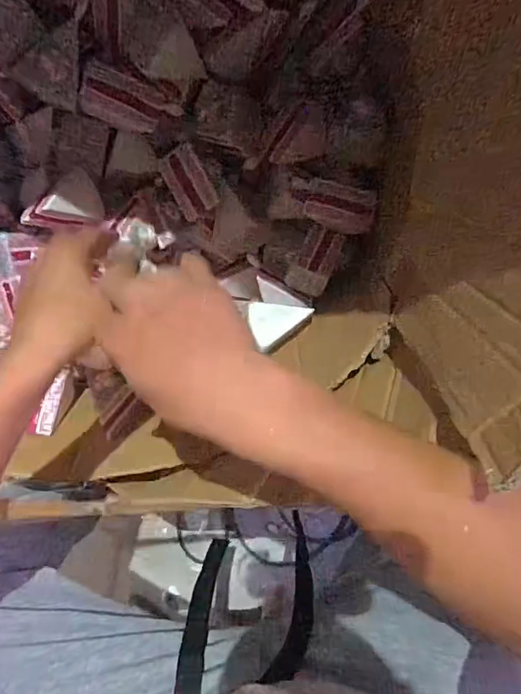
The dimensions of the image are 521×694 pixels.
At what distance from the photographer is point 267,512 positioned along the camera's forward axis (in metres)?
0.850

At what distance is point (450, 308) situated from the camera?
1.104 feet

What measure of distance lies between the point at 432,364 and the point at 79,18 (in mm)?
512

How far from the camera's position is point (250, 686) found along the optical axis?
397mm

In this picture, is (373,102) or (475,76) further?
(373,102)

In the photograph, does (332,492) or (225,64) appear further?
(225,64)

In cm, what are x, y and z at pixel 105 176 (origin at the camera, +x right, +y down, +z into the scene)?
(-19.5, -21.5, 57.7)

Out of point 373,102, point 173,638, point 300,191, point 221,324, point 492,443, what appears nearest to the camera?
point 492,443

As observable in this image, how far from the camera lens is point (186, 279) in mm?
322

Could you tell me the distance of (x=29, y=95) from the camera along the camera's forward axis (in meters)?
0.541

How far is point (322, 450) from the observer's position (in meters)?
0.271

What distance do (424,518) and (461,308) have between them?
0.487 feet

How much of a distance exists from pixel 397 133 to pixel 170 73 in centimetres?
27.1

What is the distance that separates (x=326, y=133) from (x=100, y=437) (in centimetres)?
46.2

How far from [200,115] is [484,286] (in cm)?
41.2

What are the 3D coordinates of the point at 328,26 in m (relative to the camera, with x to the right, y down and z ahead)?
(0.075, -0.352, 0.503)

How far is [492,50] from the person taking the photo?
445 millimetres

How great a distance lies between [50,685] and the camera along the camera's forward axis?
1.261 feet

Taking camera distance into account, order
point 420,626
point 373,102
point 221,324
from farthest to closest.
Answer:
point 373,102, point 420,626, point 221,324

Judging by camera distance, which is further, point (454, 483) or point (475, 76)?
point (475, 76)

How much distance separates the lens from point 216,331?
0.932 feet

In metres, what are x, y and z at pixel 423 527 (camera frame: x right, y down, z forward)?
(0.091, 0.101, 0.255)

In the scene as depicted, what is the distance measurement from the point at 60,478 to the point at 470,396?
463 millimetres
